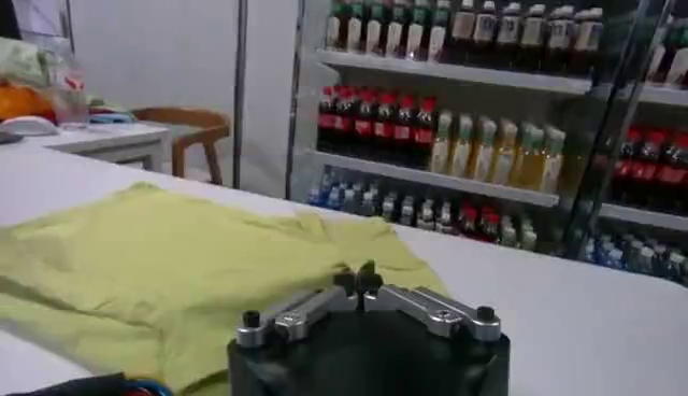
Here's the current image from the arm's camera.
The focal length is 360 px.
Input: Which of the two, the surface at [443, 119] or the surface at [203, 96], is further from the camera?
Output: The surface at [203, 96]
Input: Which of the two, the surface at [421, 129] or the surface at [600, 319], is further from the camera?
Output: The surface at [421, 129]
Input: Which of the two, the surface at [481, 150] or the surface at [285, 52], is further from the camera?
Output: The surface at [285, 52]
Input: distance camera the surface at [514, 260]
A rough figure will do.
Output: 50 centimeters
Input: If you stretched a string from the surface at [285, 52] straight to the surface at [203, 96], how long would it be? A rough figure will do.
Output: 59 centimeters
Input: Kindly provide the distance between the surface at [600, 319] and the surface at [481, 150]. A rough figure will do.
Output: 88 centimeters
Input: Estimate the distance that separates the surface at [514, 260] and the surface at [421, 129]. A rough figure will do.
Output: 81 centimeters
